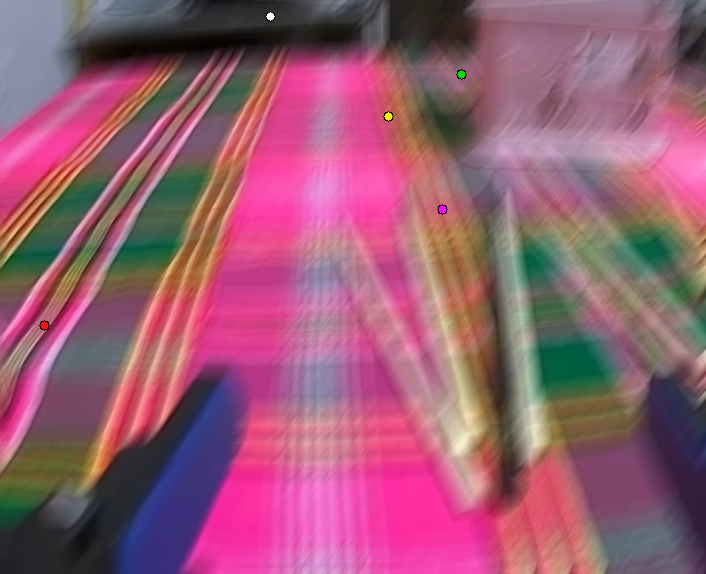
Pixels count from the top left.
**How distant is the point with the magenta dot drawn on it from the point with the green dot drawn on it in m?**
That's roughly 0.352 m.

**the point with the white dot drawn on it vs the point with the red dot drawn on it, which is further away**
That would be the point with the white dot drawn on it.

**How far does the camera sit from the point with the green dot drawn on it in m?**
Roughly 0.648 m.

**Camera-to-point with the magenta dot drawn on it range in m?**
It's 0.358 m away.

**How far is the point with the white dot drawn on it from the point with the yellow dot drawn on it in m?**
0.845 m

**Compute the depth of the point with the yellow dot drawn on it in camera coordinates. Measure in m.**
Roughly 0.514 m.

